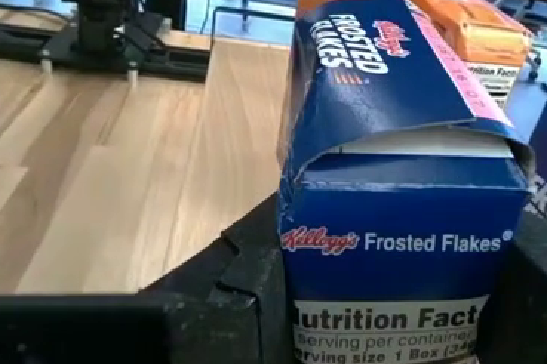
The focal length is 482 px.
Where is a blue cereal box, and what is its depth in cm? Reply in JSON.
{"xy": [393, 200], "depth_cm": 6.9}
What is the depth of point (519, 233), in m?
0.075
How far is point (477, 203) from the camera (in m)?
0.070
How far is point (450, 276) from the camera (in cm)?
7.5
